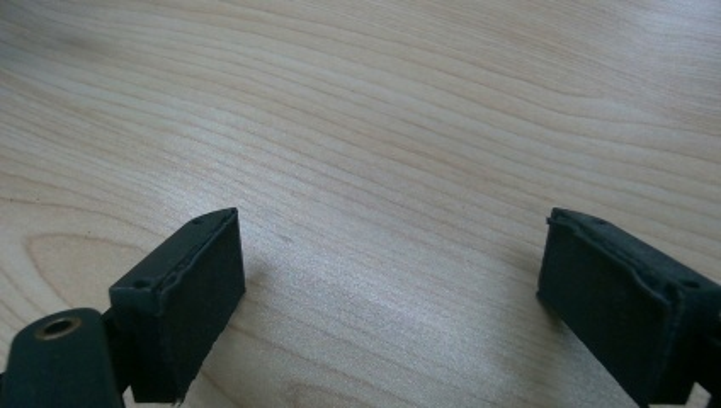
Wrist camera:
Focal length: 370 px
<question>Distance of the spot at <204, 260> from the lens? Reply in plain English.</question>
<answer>The camera is 6.9 cm from the spot at <204, 260>.</answer>
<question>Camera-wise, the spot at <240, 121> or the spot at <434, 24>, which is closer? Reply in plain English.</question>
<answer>The spot at <240, 121> is closer to the camera.</answer>
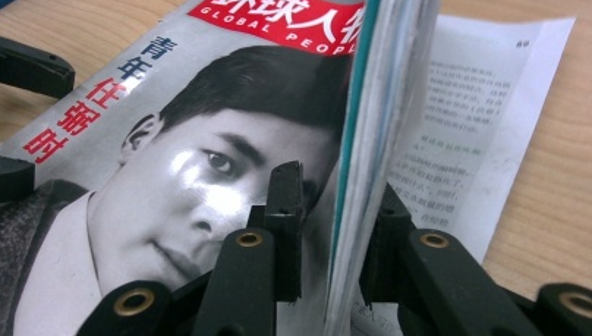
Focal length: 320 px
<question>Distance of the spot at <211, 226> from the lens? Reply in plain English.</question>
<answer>The camera is 12.5 cm from the spot at <211, 226>.</answer>
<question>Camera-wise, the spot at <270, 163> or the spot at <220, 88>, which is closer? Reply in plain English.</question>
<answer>The spot at <270, 163> is closer to the camera.</answer>
